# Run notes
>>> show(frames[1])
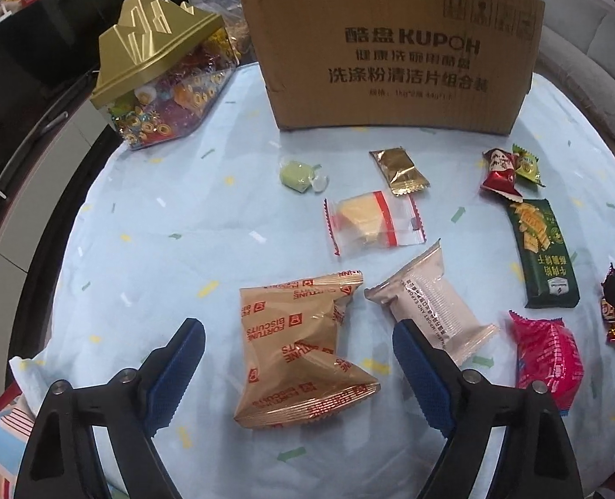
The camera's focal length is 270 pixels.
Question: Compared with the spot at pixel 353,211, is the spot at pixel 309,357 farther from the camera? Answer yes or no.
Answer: no

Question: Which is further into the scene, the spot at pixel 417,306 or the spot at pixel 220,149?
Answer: Between the spot at pixel 417,306 and the spot at pixel 220,149, the object deeper in the scene is the spot at pixel 220,149.

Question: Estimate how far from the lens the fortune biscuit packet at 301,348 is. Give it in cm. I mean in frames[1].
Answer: In camera coordinates, the fortune biscuit packet at 301,348 has a depth of 10.1 centimetres.

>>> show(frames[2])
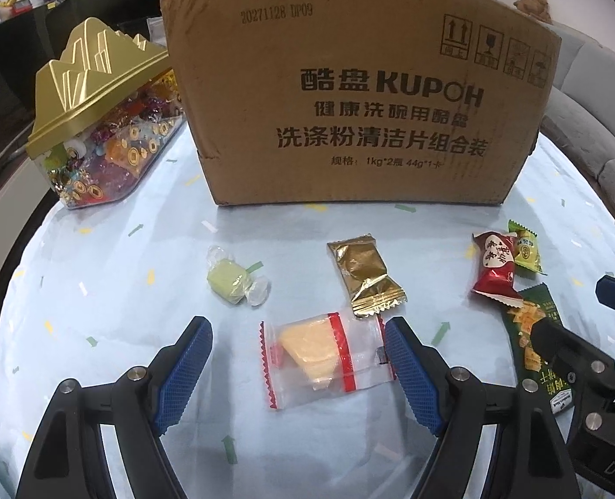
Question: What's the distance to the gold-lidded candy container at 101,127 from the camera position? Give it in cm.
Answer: From where the picture was taken, the gold-lidded candy container at 101,127 is about 16.3 centimetres away.

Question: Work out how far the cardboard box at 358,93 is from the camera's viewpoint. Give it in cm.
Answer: The cardboard box at 358,93 has a depth from the camera of 11.9 centimetres.

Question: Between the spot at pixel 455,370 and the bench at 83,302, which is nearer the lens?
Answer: Comparing the bench at 83,302 and the spot at pixel 455,370, the smaller distance from the camera belongs to the spot at pixel 455,370.

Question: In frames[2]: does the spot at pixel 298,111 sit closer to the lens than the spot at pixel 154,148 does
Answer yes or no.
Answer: yes

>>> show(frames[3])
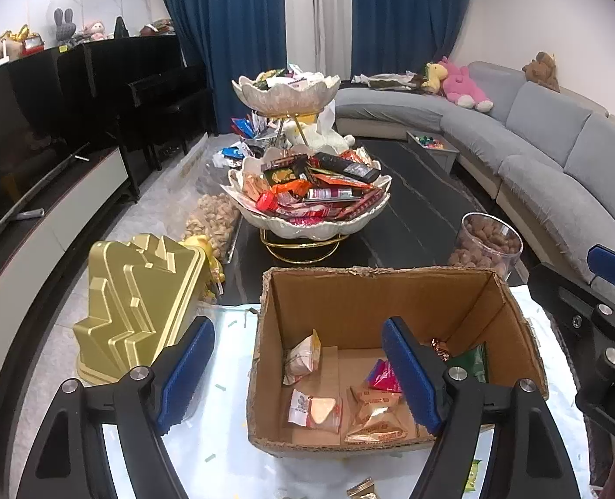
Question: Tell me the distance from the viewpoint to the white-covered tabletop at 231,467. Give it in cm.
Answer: The range from the camera to the white-covered tabletop at 231,467 is 21.3 centimetres.

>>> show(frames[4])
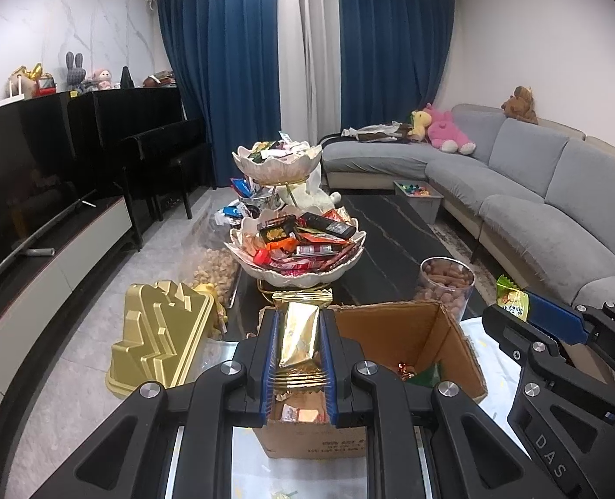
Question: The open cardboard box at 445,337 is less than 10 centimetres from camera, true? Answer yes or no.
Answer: no

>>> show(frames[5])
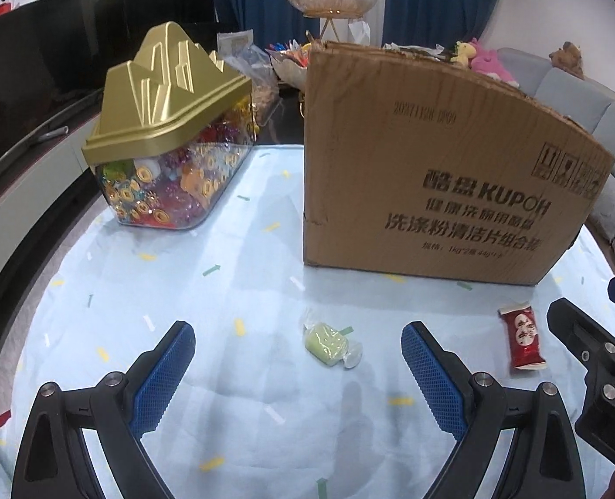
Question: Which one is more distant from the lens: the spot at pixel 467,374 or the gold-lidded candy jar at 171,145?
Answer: In this photo, of the spot at pixel 467,374 and the gold-lidded candy jar at 171,145, the more distant one is the gold-lidded candy jar at 171,145.

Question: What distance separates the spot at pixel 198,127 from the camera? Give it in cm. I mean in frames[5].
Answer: Seen from the camera, the spot at pixel 198,127 lies at a depth of 19.4 centimetres.

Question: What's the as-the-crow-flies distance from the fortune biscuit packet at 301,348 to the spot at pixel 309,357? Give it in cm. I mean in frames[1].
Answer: distance from the fortune biscuit packet at 301,348 to the spot at pixel 309,357 is roughly 0.5 centimetres

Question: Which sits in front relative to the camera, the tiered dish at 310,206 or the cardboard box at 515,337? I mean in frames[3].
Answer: When the tiered dish at 310,206 and the cardboard box at 515,337 are compared by distance to the camera, the closer is the cardboard box.

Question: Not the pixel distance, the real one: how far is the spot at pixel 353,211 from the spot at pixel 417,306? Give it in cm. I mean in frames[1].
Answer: The Euclidean distance from the spot at pixel 353,211 to the spot at pixel 417,306 measures 7.4 centimetres.

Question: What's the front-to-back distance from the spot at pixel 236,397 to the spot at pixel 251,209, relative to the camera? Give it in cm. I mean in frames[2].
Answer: Behind the spot at pixel 236,397, at a greater camera distance, sits the spot at pixel 251,209, by 7.6 centimetres.

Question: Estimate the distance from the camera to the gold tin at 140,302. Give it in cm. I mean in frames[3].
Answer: The gold tin at 140,302 is at a depth of 21.7 centimetres.

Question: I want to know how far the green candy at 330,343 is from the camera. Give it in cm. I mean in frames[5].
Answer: The distance between the lens and the green candy at 330,343 is 15.3 centimetres.

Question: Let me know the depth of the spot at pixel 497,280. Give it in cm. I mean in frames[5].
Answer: The range from the camera to the spot at pixel 497,280 is 19.0 centimetres.

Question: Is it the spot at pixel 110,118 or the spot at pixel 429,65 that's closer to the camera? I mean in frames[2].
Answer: Checking the spot at pixel 110,118 against the spot at pixel 429,65, the one with less depth is the spot at pixel 429,65.

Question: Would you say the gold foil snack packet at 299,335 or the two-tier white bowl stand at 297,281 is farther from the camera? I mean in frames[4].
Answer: Given the gold foil snack packet at 299,335 and the two-tier white bowl stand at 297,281, the farther one from the lens is the two-tier white bowl stand.

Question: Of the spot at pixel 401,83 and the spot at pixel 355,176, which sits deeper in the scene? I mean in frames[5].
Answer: Of the spot at pixel 401,83 and the spot at pixel 355,176, the camera is farther from the spot at pixel 355,176.

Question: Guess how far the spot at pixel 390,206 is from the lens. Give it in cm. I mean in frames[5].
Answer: The spot at pixel 390,206 lies at roughly 15.4 centimetres from the camera.

